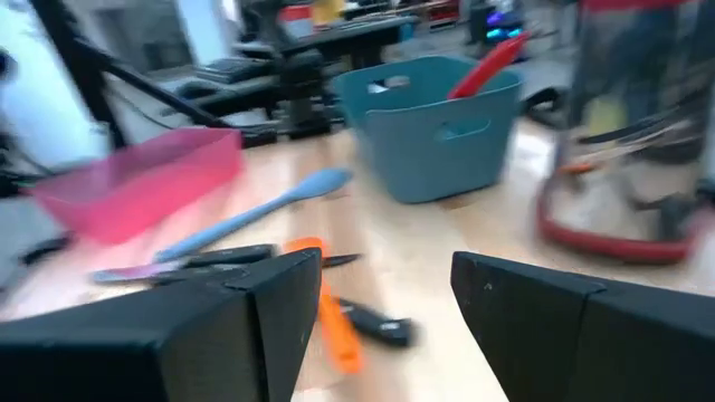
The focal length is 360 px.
- dist the spot at (213,231) to the spot at (555,31) (cm): 467
- depth offset the spot at (325,125) relative to the spot at (603,123) (cm): 45
- depth of the spot at (213,231) (cm): 43
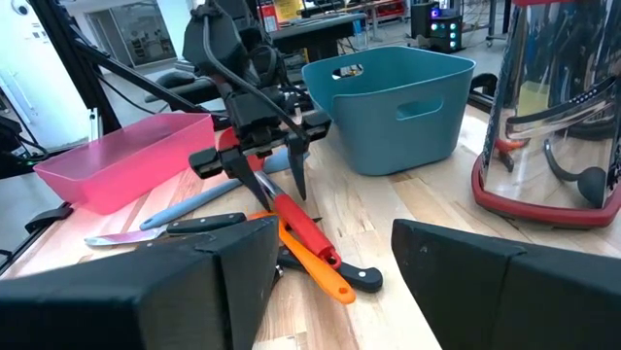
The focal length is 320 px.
- dist the spot at (349,30) to the spot at (114,38) (cm): 382
- depth offset the spot at (94,97) relative to the spot at (455,292) (cm): 58
- depth of the spot at (374,250) (cm): 31
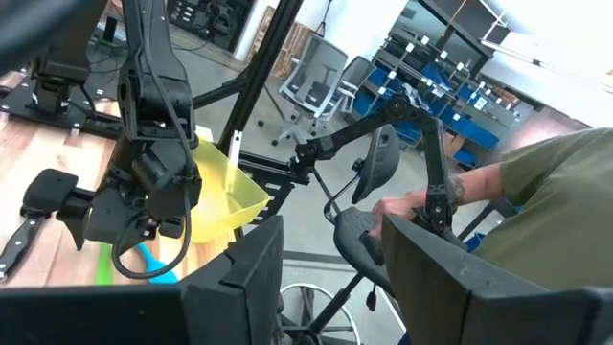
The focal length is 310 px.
- dist the spot at (137,221) to the spot at (321,107) (cm): 292
- depth offset the spot at (137,221) relative to the spot at (407,229) (cm): 27
- depth of the spot at (321,107) (cm): 316
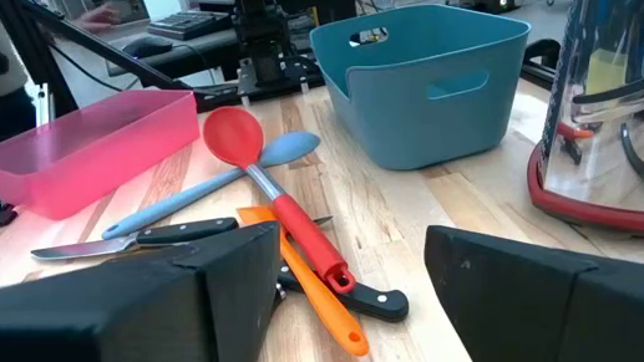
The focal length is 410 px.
- dist the spot at (435,41) to the spot at (569,82) (cm): 31
- depth offset the spot at (272,139) relative to the spot at (319,360) (cm): 31
- depth of the spot at (435,41) (cm): 56
